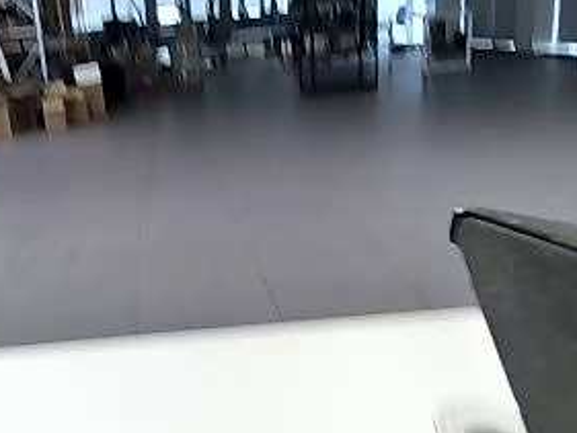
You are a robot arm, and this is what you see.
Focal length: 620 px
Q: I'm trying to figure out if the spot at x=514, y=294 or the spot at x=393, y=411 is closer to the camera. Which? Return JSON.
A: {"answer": "spot at x=514, y=294"}
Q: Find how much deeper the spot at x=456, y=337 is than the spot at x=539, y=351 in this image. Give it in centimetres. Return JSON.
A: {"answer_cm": 41.1}
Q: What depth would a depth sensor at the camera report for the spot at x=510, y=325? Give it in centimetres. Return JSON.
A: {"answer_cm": 8.9}
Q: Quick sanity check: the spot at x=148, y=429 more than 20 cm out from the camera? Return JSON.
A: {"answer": true}
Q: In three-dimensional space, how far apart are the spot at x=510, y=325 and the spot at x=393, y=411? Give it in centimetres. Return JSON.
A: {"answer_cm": 34.3}
